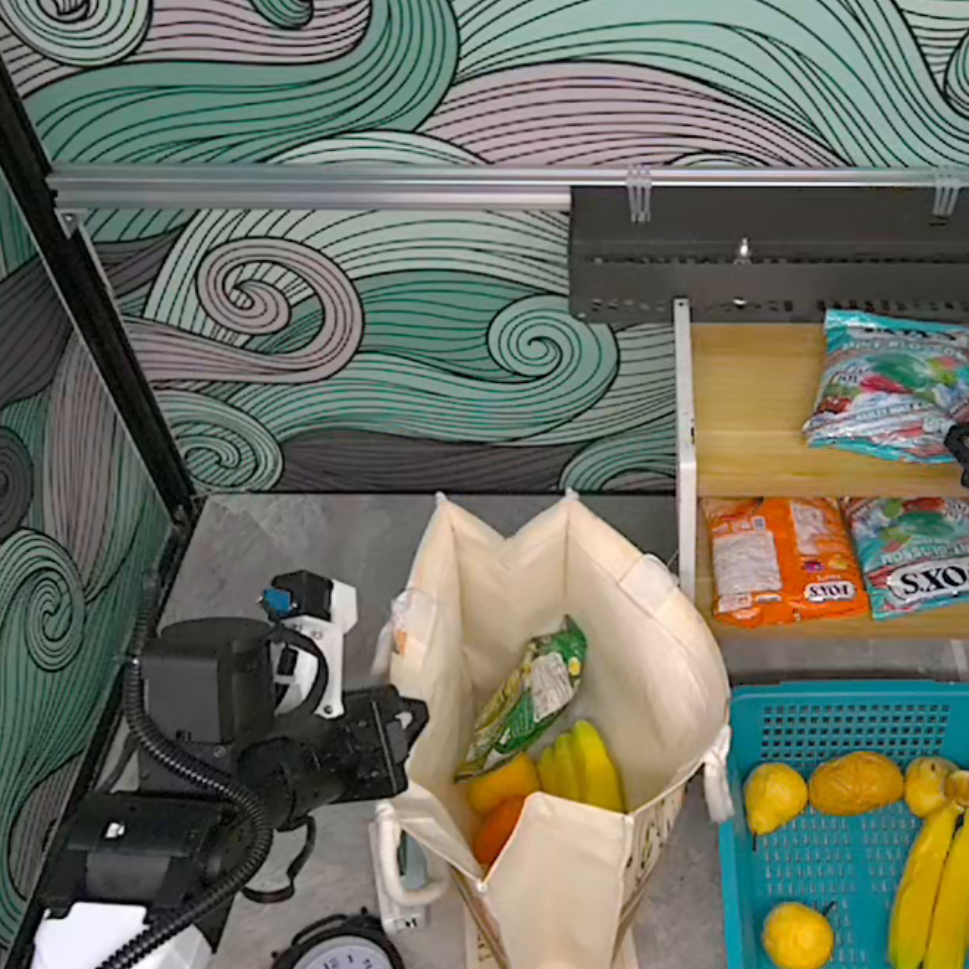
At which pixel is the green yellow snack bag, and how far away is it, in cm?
(541, 684), 93.8 cm
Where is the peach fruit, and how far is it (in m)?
(517, 778), 0.937 m
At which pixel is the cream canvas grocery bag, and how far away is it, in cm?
(561, 695), 95.3 cm
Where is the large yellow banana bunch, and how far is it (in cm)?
(580, 765), 92.5 cm
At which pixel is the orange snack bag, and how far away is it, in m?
(777, 560), 0.934 m
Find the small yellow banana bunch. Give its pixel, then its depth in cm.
(933, 908), 89.2 cm
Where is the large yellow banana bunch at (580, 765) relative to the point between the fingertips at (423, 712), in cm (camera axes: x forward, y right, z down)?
16.8, 10.2, 6.6
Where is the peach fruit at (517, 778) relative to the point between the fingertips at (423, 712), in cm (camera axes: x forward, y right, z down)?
18.0, 4.6, 7.9
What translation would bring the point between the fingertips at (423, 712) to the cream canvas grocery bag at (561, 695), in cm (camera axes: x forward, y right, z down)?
19.6, 8.3, 0.8
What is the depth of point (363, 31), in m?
0.881
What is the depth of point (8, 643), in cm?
95.5
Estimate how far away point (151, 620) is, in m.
0.552
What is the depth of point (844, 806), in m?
0.946
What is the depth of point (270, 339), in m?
1.119
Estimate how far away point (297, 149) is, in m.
0.961
